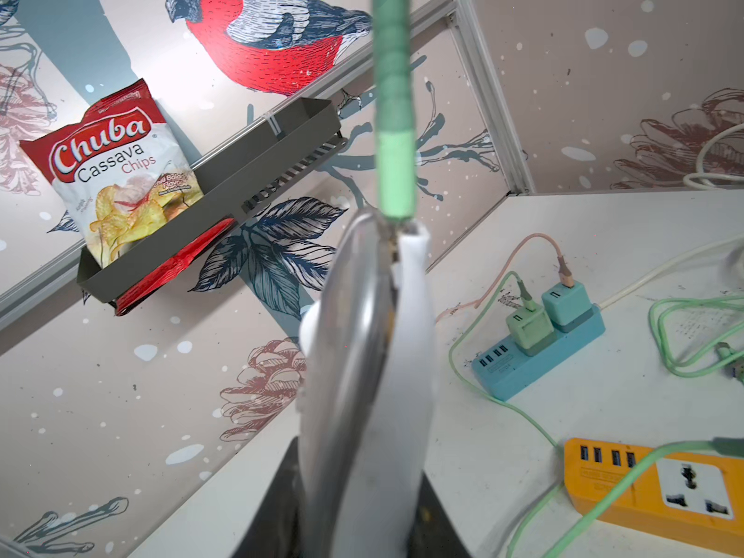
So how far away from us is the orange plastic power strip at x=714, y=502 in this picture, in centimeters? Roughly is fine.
22cm.
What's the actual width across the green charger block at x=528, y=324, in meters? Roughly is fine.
0.04m.
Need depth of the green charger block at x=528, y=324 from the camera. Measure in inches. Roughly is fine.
14in.
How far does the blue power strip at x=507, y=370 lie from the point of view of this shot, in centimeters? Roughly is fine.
38cm.
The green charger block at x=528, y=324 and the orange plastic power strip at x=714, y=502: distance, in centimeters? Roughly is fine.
18cm.
